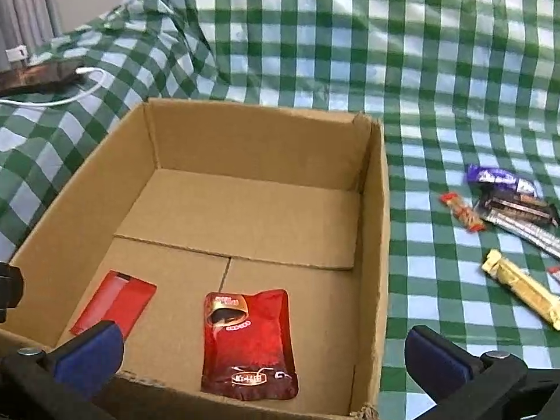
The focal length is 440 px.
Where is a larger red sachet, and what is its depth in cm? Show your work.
Pixel: (249, 344)
Edge pixels: (204, 347), (291, 344)
Size in the image = sqrt((291 - 204)^2 + (347 - 344)^2) = 87 px
Actual size ≈ 7.5 cm
Depth = focal length * actual size / size in the image = 440 * 7.5 / 87 = 37.9 cm
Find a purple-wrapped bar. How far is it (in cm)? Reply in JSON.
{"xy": [499, 179], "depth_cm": 53.6}
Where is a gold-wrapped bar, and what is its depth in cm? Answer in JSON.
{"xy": [528, 288], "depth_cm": 40.3}
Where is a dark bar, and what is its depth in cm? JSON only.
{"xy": [516, 207], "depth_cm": 50.2}
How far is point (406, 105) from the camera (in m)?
0.697
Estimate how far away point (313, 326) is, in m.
0.383
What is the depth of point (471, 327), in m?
0.395
